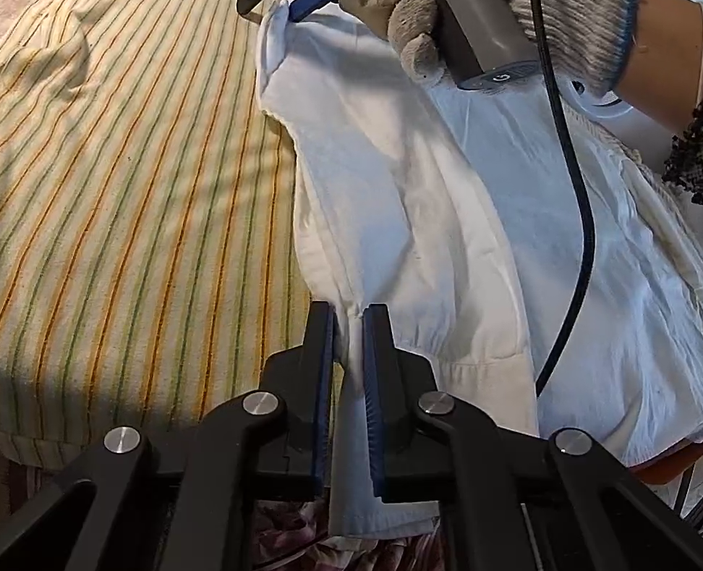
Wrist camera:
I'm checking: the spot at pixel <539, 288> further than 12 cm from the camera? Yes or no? Yes.
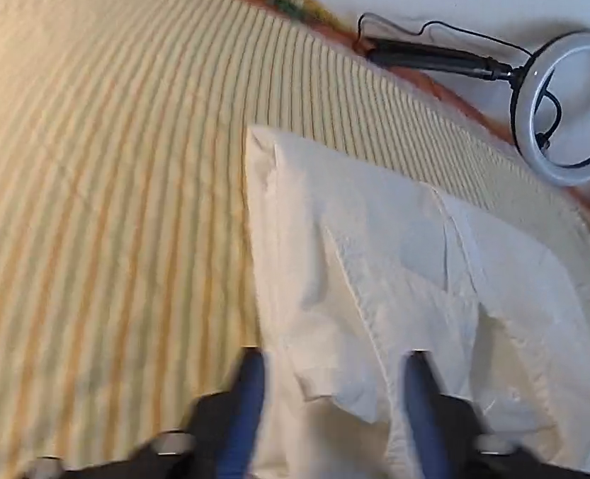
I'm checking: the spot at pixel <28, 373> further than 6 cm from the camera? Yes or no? Yes.
